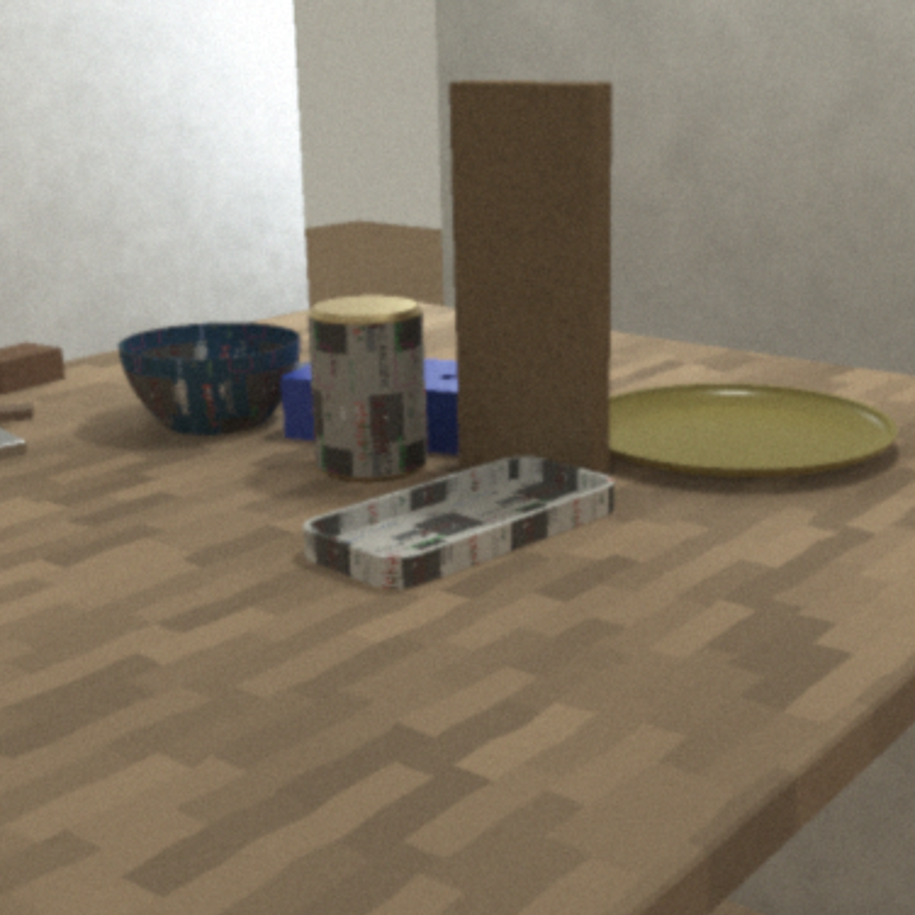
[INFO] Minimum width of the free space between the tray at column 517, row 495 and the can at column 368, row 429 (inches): 2
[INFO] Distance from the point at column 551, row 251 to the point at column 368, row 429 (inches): 6
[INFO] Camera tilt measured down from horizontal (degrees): 17
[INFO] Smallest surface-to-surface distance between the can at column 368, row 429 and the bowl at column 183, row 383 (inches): 3
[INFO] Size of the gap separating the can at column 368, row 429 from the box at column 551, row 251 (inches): 1
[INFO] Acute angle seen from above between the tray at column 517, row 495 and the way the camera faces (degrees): 47
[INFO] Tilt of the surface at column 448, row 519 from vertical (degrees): 90
